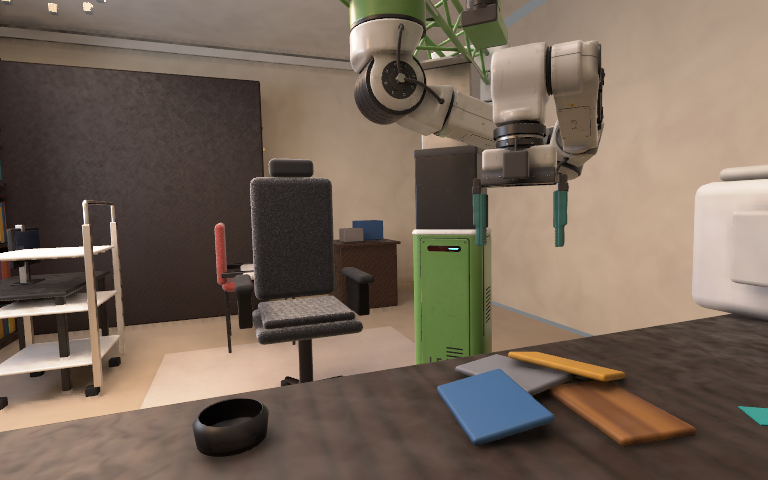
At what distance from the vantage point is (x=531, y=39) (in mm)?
3688

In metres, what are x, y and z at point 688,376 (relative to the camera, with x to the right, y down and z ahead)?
(0.417, 0.187, 0.572)

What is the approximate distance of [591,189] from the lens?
315.2 centimetres

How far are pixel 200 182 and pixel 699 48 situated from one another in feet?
12.623

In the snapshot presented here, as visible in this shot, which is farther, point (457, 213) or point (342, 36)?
point (342, 36)

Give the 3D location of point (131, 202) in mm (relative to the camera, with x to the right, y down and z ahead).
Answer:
(-2231, -331, 3693)

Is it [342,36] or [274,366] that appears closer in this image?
[274,366]

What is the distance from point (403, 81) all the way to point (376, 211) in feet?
14.030

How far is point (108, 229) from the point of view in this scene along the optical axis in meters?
3.646

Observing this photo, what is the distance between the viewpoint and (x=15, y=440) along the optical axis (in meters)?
0.446

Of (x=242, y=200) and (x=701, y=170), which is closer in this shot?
(x=701, y=170)

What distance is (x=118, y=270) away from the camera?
2.767 m

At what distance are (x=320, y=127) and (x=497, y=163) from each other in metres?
4.375

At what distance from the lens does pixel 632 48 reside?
278.3 cm

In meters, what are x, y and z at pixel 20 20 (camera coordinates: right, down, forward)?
(-3.158, -1.907, 3.631)

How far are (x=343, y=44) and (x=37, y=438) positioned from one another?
4.463 m

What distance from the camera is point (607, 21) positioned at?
9.691 feet

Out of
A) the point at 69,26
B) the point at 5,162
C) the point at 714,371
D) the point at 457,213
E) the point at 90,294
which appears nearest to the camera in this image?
the point at 714,371

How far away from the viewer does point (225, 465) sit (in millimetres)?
394

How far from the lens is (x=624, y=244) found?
290.8cm

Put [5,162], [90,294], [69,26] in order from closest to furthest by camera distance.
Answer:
[90,294] < [5,162] < [69,26]

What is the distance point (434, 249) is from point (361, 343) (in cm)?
210.4

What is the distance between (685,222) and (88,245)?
340.4 centimetres
